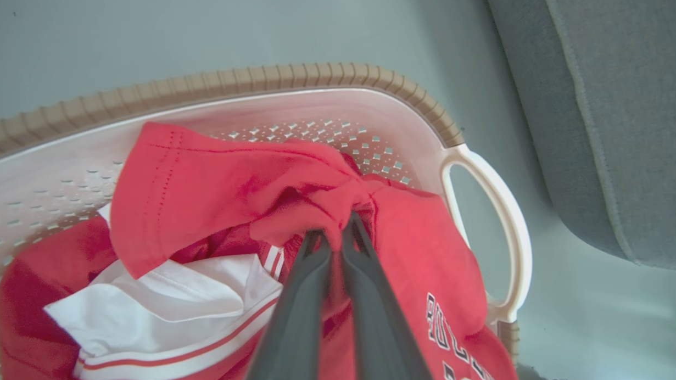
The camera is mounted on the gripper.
| the surface at (527, 126) depth (from camera) | 33.9 cm |
| more distant: the seat @ (621, 100) or the surface at (76, 244) | The seat @ (621, 100) |
| distance from camera to the surface at (542, 71) | 27.6 cm |
| sensor-to-surface at (613, 151) distance | 25.0 cm |
